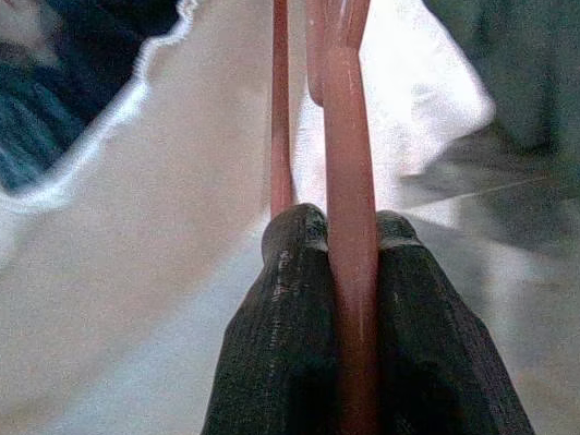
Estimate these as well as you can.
Give me the depth of the point at <339, 284>.
Options: 7.1 inches | 1.7 inches | 4.4 inches | 2.7 inches
2.7 inches
Compared with the point at <326, 112>, is the point at <474, 278> closer to the camera?
Options: No | Yes
No
Which sits closer to the camera, the point at <383, 250> or the point at <517, 322>, in this frame?
Options: the point at <383, 250> | the point at <517, 322>
the point at <383, 250>
